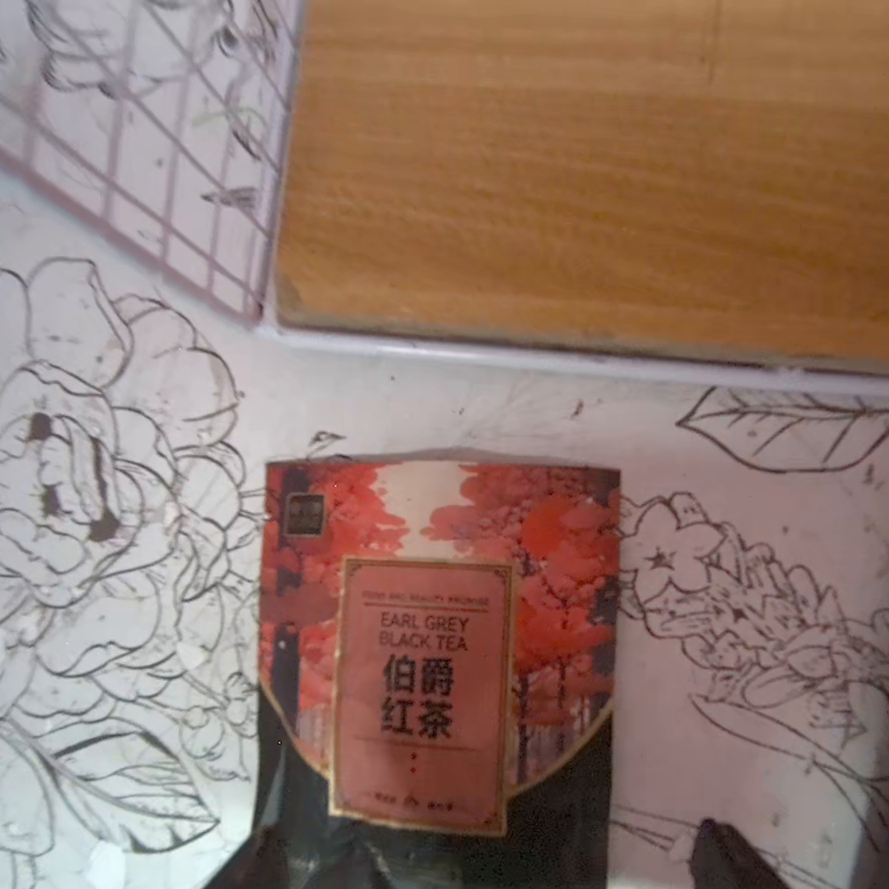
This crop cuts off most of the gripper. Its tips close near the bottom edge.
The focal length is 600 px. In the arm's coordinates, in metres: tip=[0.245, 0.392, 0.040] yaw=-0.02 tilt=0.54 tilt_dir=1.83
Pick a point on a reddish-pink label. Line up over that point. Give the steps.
Reddish-pink label: pixel (425, 616)
Going straight down, the gripper lands at: (514, 803)
Gap right in the picture: about -0.018 m
Gap up in the picture: about 0.035 m
Picture right, in the arm's axes = (cos(yaw), sin(yaw)) = (cos(-0.02), sin(-0.02)) = (1.000, -0.020)
Picture up, in the arm's axes = (-sin(yaw), cos(yaw)) = (0.020, 1.000)
Move = gap right * picture right + gap up * picture up = -0.018 * (1.000, -0.020) + 0.035 * (0.020, 1.000) = (-0.017, 0.035) m
New position = tip + move = (0.245, 0.392) + (-0.017, 0.035) = (0.228, 0.427) m
Distance to move = sqrt((-0.017)^2 + 0.035^2) = 0.039 m
Lined up already (within 0.02 m)? 0.039 >= 0.02, so no
